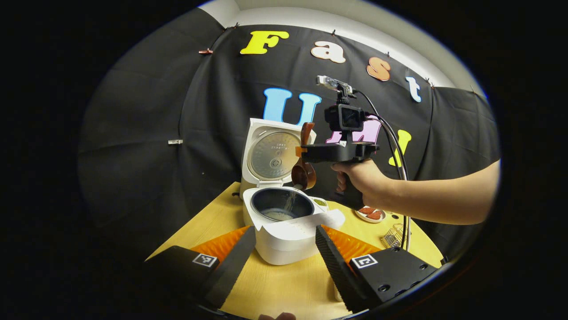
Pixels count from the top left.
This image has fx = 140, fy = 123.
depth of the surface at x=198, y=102 Seen from the camera, the surface at x=198, y=102 lies at a depth of 70.6 centimetres.
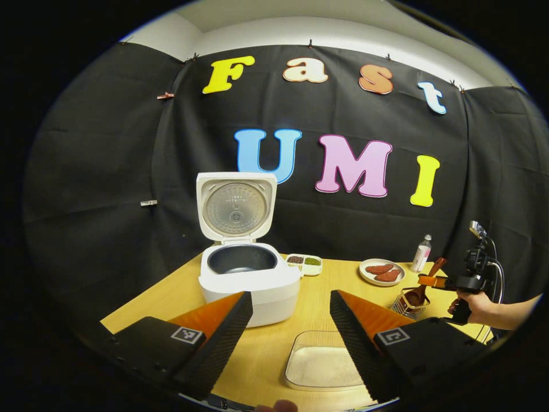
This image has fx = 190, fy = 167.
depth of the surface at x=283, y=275 Seen from the camera, the surface at x=283, y=275 lies at a depth of 37.0 centimetres.
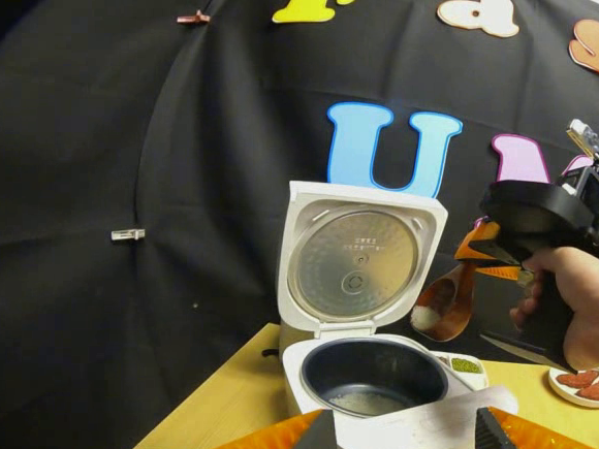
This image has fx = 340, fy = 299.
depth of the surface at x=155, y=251 Seen from the camera, the surface at x=155, y=251 lies at a depth of 92.9 centimetres.
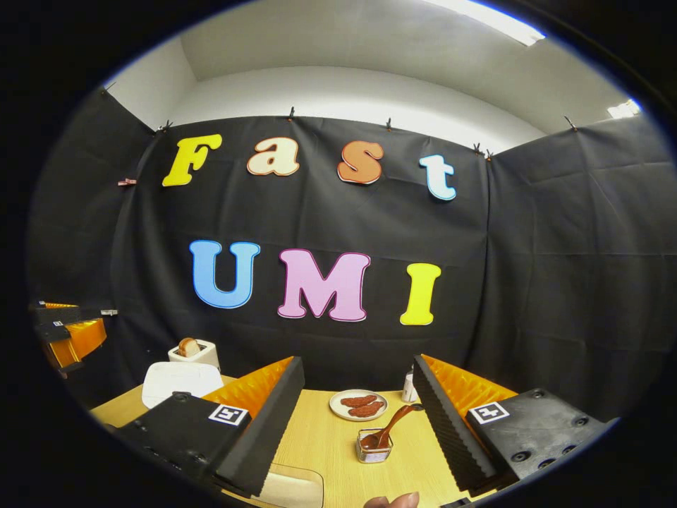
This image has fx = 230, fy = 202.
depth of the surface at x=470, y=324 Seen from the camera, the surface at x=470, y=324 lies at a depth of 89.8 centimetres.
